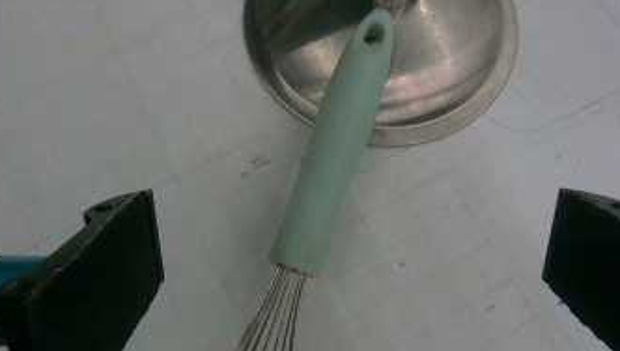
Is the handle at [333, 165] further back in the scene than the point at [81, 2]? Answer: No.
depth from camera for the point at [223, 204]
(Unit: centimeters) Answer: Approximately 18.9 cm.
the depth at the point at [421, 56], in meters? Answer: I'd estimate 0.214 m.
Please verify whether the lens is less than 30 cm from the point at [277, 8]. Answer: Yes.
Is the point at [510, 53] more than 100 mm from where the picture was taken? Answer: Yes.
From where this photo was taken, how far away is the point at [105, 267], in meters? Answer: It's roughly 0.068 m from the lens.
